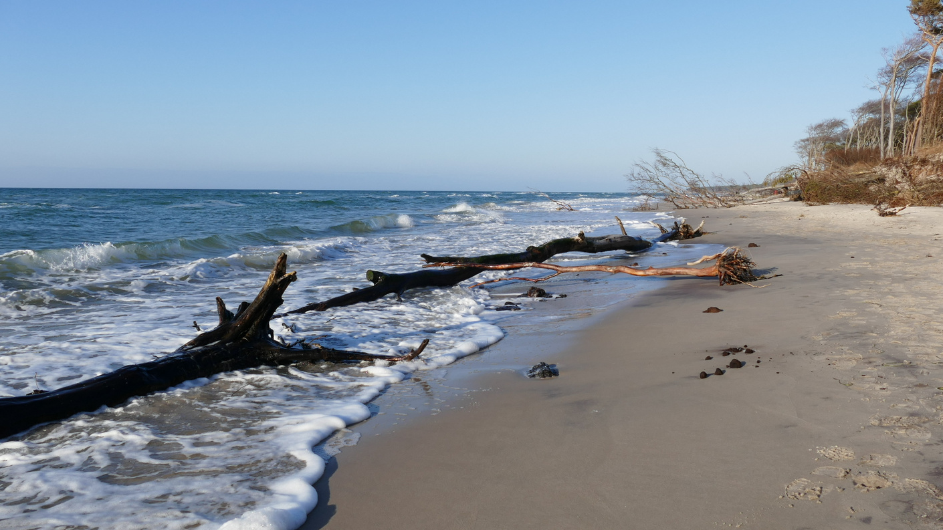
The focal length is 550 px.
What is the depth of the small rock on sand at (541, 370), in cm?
398.4
